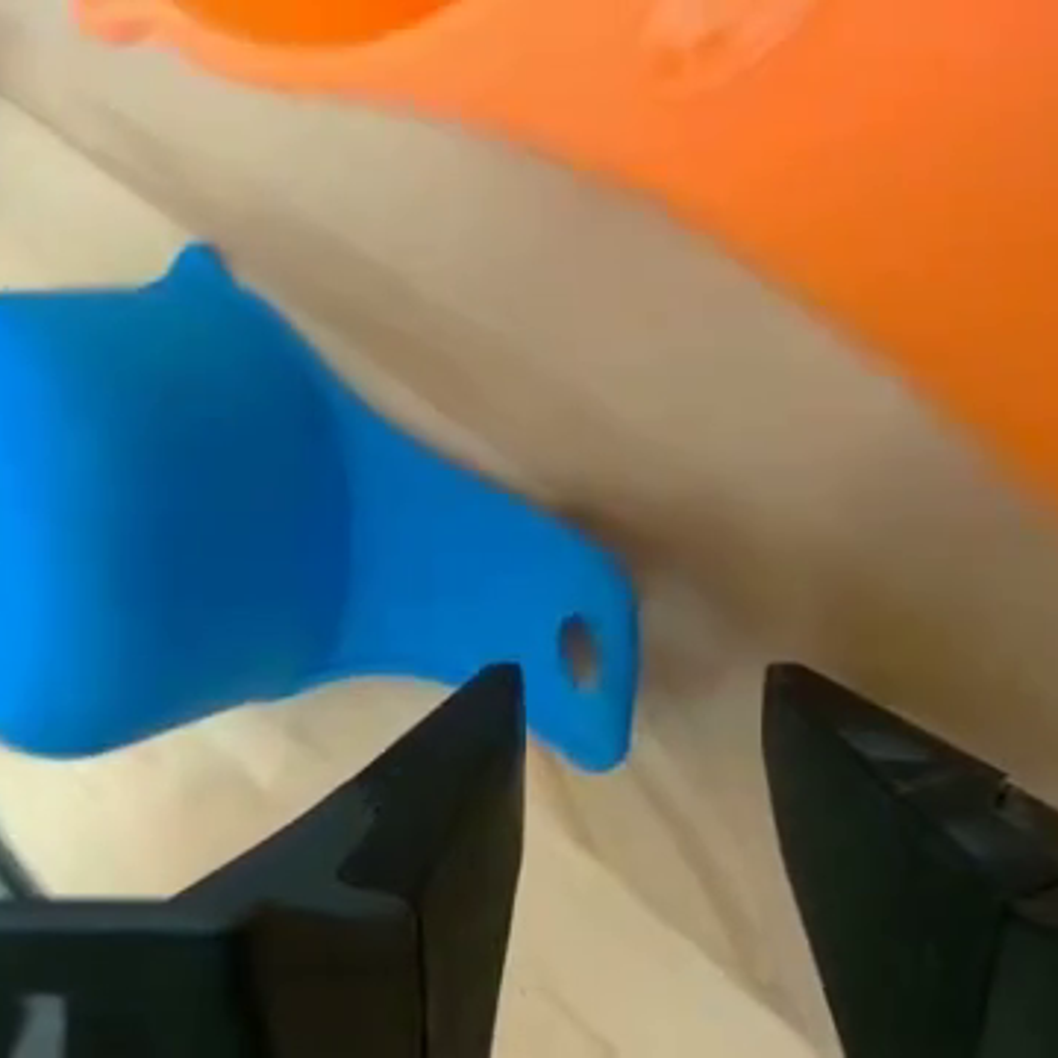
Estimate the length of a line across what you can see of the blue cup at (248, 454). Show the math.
Real size ~ 6.5 cm
Edges: (242, 703), (253, 294)
Size in pixels = sqrt((253 - 242)**2 + (703 - 294)**2) = 409 px
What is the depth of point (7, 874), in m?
0.264
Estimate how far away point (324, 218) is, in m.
0.143
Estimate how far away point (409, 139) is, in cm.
13.0
